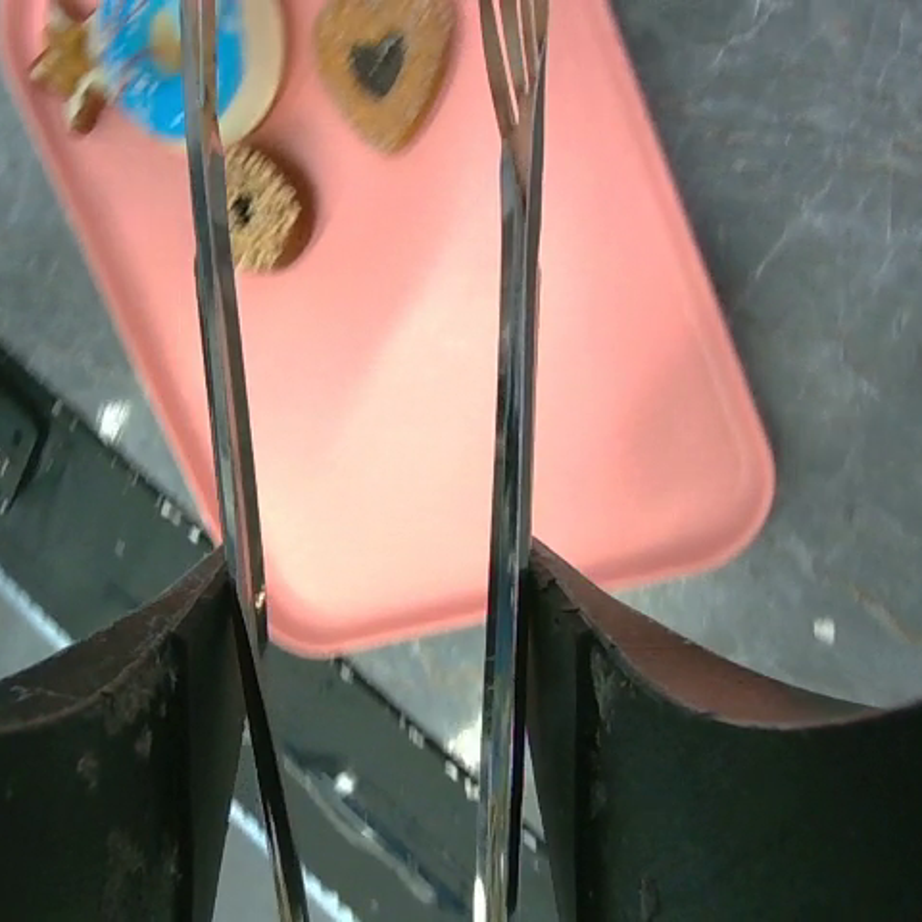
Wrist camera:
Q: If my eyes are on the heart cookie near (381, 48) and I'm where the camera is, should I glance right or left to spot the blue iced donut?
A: left
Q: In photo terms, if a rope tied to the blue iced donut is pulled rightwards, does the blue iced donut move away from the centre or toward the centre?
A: toward the centre
